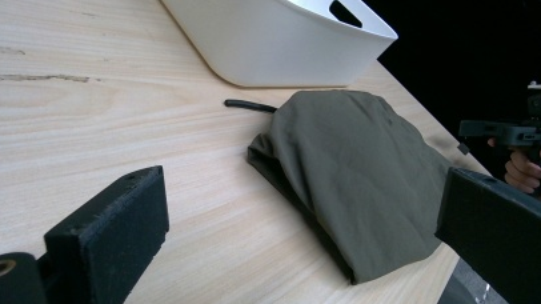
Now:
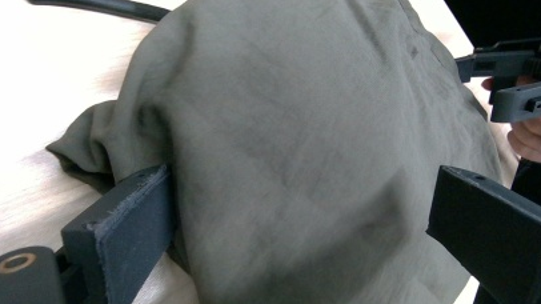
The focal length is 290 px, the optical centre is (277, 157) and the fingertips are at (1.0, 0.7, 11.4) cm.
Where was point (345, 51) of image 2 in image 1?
[354, 117]
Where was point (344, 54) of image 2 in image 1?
[354, 118]
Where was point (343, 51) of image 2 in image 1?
[353, 117]
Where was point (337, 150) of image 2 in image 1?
[357, 150]
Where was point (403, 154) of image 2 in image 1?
[388, 158]
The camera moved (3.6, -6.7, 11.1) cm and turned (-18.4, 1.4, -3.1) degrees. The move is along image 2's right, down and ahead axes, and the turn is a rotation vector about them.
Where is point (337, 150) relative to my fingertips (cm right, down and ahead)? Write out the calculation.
Match in image 1: (357, 150)
Lens distortion: small
Corrected for the turn = (357, 150) rotated by (18.4, -1.4, 3.1) degrees = (357, 58)
Shift in y = 58 - 150 = -92 px
Pixels from centre = 58 - 157 = -99 px
Depth = (focal length * move down - pixels from centre * move ahead) / shift = (290 * (-6.7) - (-99) * 11.1) / (-92) = (-1943 - (-1098.9)) / (-92) = -844.1 / (-92) = 9.2 cm
Right of the camera = (x - centre x) * depth / focal length = (337 - 277) * 9.2 / 290 = 1.9 cm
Down from the camera = (y - centre y) * depth / focal length = (150 - 157) * 9.2 / 290 = -0.2 cm
From the fingertips = (right, down, depth) - fingertips = (1.9, -0.2, 9.2) - (1.0, 0.7, 11.4) = (0.9, -0.9, -2.2) cm
Would closing now pinch that exact spot? maybe
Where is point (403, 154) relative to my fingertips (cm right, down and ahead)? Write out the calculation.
Match in image 1: (388, 158)
Lens distortion: small
Corrected for the turn = (388, 158) rotated by (18.4, -1.4, 3.1) degrees = (387, 68)
Shift in y = 68 - 154 = -86 px
Pixels from centre = 68 - 157 = -89 px
Depth = (focal length * move down - pixels from centre * move ahead) / shift = (290 * (-6.7) - (-89) * 11.1) / (-86) = (-1943 - (-987.9)) / (-86) = -955.1 / (-86) = 11.1 cm
Right of the camera = (x - centre x) * depth / focal length = (403 - 277) * 11.1 / 290 = 4.8 cm
Down from the camera = (y - centre y) * depth / focal length = (154 - 157) * 11.1 / 290 = -0.1 cm
From the fingertips = (right, down, depth) - fingertips = (4.8, -0.1, 11.1) - (1.0, 0.7, 11.4) = (3.8, -0.8, -0.3) cm
Would closing now pinch that exact spot? maybe
